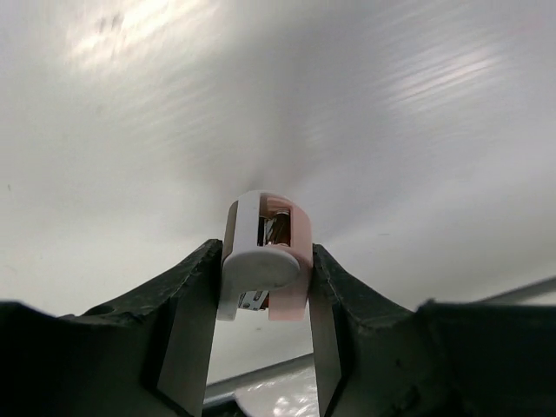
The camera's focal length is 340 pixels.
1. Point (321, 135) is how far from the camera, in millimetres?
approx. 163 mm
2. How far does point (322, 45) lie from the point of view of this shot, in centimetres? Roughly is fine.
approx. 14 cm
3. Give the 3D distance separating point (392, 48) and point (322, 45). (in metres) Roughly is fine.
approx. 0.03 m
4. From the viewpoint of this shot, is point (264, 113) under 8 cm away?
no
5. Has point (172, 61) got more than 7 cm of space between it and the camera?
yes
